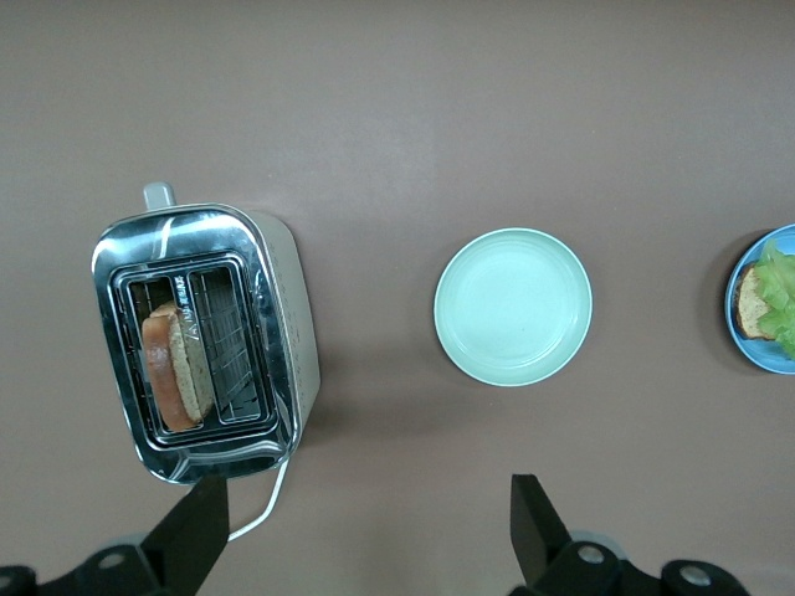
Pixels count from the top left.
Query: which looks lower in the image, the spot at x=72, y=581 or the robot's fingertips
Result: the spot at x=72, y=581
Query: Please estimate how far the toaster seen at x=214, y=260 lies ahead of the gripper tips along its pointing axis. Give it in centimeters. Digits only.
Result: 25.1
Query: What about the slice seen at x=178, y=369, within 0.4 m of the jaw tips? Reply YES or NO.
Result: YES
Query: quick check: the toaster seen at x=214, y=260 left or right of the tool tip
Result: left
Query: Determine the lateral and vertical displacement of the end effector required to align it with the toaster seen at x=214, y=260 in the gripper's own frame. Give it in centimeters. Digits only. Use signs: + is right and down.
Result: -14.9, -7.7
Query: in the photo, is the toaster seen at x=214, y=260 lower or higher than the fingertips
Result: higher
